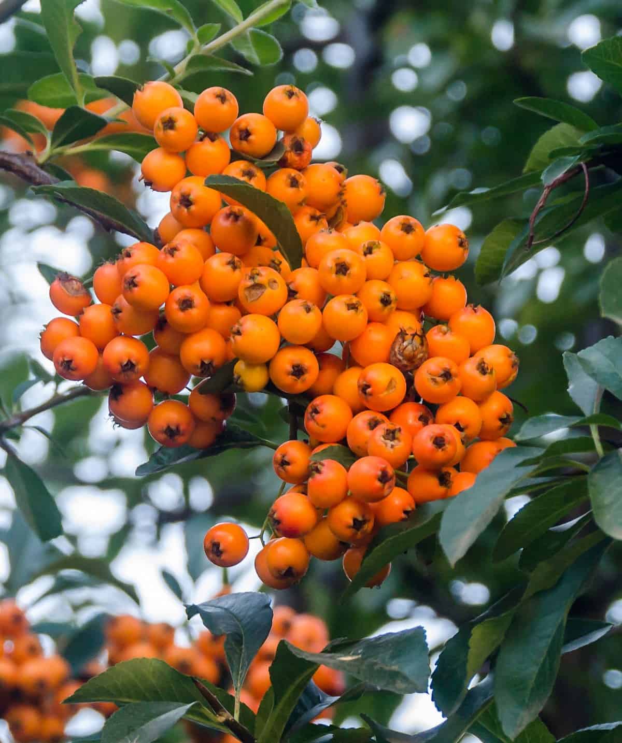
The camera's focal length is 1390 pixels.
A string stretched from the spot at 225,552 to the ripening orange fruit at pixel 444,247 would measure 0.060 meters.
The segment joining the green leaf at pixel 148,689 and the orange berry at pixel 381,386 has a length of 0.061 meters.
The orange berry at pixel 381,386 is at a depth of 0.206 meters.
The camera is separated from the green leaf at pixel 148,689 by 0.218 meters.
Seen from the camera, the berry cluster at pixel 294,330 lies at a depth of 0.210 meters.
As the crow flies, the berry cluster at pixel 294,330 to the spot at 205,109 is 0.041 meters.
